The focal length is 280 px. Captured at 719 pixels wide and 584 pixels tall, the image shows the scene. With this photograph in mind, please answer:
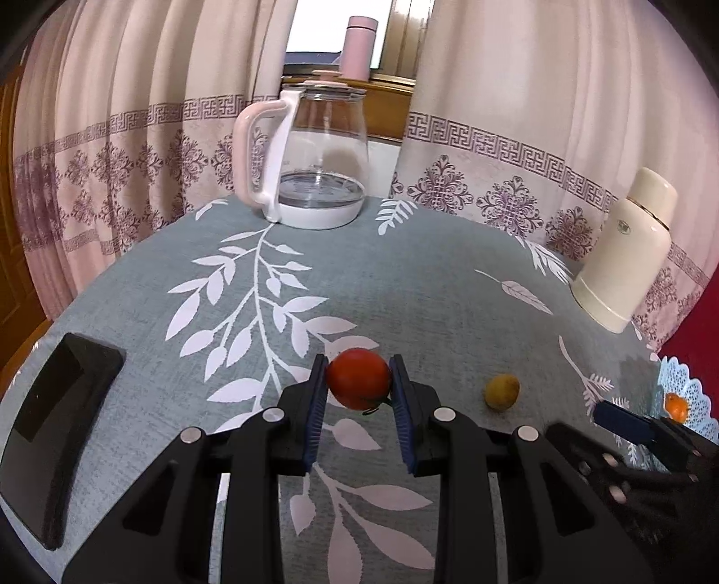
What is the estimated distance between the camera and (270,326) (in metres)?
0.203

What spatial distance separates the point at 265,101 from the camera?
0.781 ft

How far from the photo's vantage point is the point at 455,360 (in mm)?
206

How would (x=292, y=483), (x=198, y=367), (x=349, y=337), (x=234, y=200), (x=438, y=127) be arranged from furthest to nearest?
1. (x=438, y=127)
2. (x=234, y=200)
3. (x=349, y=337)
4. (x=198, y=367)
5. (x=292, y=483)

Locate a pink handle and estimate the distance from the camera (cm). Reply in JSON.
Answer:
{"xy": [242, 152], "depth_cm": 25.2}

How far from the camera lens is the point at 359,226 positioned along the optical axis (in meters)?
0.369

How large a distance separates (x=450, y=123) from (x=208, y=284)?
1.532ft

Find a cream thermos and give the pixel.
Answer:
(627, 252)

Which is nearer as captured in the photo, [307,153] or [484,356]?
[484,356]

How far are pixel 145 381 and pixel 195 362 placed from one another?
0.133 feet

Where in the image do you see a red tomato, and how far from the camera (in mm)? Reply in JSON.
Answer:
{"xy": [358, 378], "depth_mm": 105}

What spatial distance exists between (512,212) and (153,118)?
31.53 inches

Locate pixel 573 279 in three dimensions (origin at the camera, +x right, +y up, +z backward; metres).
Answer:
(0.387, 0.028, -0.384)

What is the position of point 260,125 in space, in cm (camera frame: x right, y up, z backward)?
(-19.5, 34.4, -46.1)

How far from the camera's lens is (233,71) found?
0.365m

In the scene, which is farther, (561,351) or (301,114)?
(301,114)

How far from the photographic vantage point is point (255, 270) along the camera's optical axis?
0.831 ft

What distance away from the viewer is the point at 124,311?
174 millimetres

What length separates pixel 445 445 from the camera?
0.068 m

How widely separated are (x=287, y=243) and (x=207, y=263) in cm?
9.5

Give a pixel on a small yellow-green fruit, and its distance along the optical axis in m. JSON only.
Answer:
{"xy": [501, 392], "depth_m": 0.165}
